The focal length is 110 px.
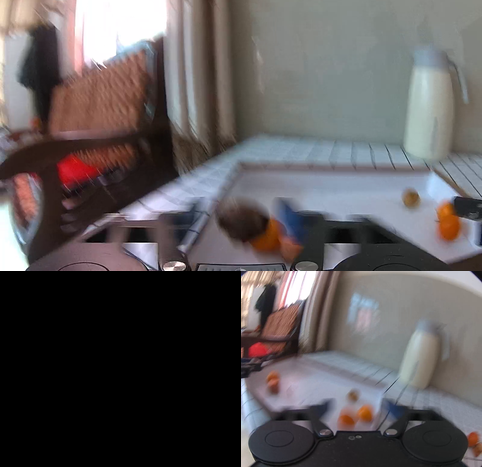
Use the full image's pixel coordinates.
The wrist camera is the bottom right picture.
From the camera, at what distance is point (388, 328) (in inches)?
20.34

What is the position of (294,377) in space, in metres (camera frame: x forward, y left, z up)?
(0.304, 0.201, -0.013)

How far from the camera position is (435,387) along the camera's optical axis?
1.430ft

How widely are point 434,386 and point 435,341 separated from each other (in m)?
0.221

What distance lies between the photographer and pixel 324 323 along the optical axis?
64.2cm

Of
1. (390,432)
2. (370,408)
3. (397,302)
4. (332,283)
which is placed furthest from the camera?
(332,283)

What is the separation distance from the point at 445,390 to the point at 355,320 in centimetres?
60.9

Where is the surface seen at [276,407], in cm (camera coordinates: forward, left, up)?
(17.7, 17.1, -7.0)

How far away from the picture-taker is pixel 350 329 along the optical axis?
0.636 m

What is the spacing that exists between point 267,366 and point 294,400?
154mm

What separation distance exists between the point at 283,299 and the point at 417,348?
6.832 ft

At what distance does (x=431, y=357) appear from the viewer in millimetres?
348

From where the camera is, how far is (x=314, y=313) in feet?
1.945

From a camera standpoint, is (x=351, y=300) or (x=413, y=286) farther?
(x=351, y=300)

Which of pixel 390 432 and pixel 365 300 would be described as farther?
pixel 365 300

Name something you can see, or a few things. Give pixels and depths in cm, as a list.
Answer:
- tray (308, 379): 31.2 cm
- small brown fruit (353, 394): 25.6 cm

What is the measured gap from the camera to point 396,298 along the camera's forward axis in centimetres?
45.2

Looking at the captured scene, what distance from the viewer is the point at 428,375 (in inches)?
14.71
